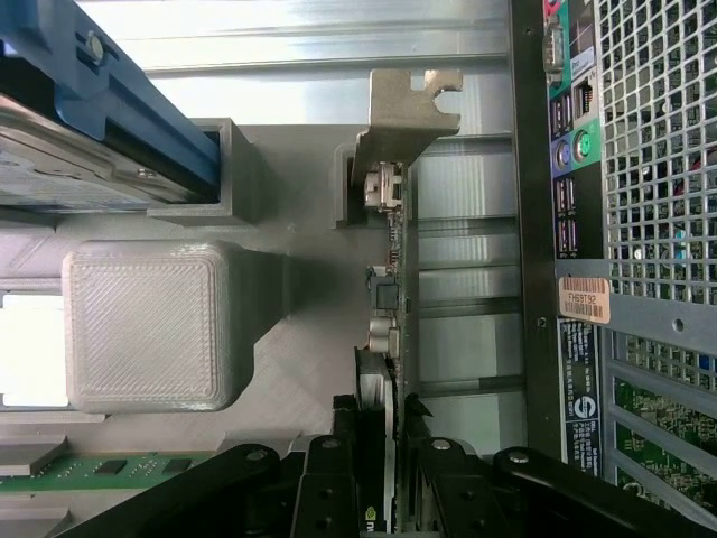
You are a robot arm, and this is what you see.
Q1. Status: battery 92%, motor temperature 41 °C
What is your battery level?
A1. It's at 92%.

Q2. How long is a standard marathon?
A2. About 42.2 kilometres.

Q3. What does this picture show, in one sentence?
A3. It shows a black robot gripper at an upright computer card, with grey holders and other computer parts on the left and a computer case on the right.

Q4. The gpu seen at (x=388, y=324) and the point at (x=67, y=34): distance?
A4. 11.1 cm

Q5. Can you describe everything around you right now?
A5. My black gripper is at the bottom of the view, around an upright computer expansion card with a metal bracket at its far end. On the left are a grey block with rounded corners, a blue and metal drive-like part in a grey holder, and a green circuit board. On the right is a computer case with a row of ports and a metal grille.

